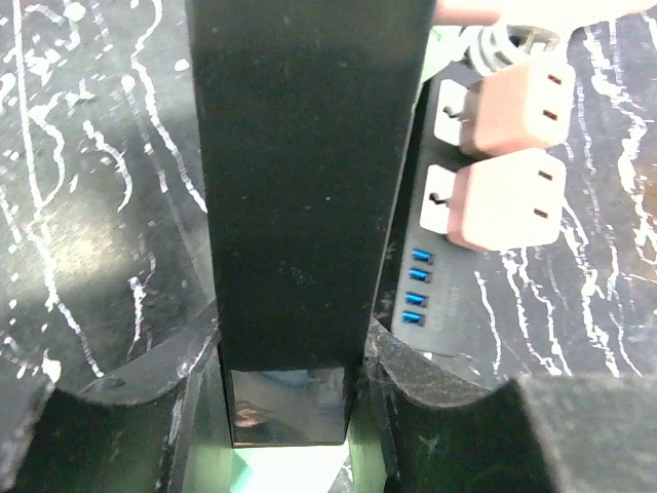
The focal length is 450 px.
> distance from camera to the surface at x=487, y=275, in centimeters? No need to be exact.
It's roughly 29 centimeters from the lens.
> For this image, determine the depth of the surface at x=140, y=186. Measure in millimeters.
Roughly 194 millimeters.
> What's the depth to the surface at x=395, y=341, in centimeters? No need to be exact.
The surface at x=395, y=341 sits about 10 centimeters away.
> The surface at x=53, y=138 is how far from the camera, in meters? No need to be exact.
Depth: 0.18 meters.
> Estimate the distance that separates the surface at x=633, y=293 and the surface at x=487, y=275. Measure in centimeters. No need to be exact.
Around 16 centimeters.
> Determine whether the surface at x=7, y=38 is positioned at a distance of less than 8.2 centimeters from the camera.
no
